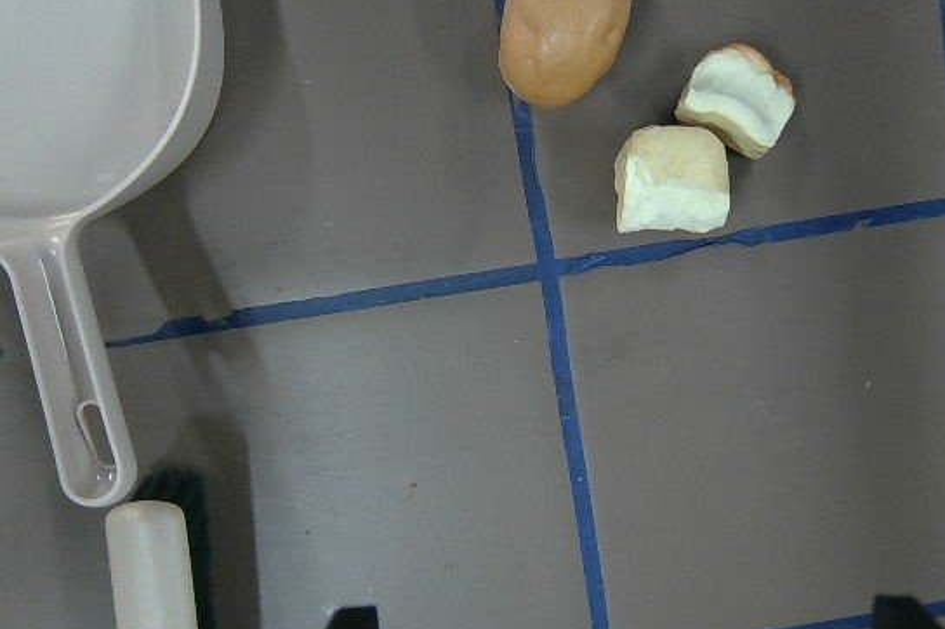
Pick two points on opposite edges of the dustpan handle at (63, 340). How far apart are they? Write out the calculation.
Actual size ≈ 12.8 cm
Opposite edges: (36, 238), (108, 505)
Size in the image = √((108 - 36)² + (505 - 238)²) = 277 px
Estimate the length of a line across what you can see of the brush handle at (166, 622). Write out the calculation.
Actual size ≈ 3.8 cm
Opposite edges: (117, 628), (194, 619)
Size in the image = √((194 - 117)² + (628 - 619)²) = 78 px
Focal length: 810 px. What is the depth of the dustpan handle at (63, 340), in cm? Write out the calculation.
Depth = focal length × actual size / size in the image = 810 × 12.8 / 277 = 37.4 cm
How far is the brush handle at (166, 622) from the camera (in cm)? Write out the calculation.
Depth = focal length × actual size / size in the image = 810 × 3.8 / 78 = 39.5 cm
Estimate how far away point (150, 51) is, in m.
0.421
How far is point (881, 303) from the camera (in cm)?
45.6
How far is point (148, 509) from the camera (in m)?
0.401
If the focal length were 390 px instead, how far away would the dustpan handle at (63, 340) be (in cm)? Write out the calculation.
Depth = focal length × actual size / size in the image = 390 × 12.8 / 277 = 18.0 cm
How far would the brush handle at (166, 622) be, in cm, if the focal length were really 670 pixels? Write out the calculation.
Depth = focal length × actual size / size in the image = 670 × 3.8 / 78 = 32.6 cm
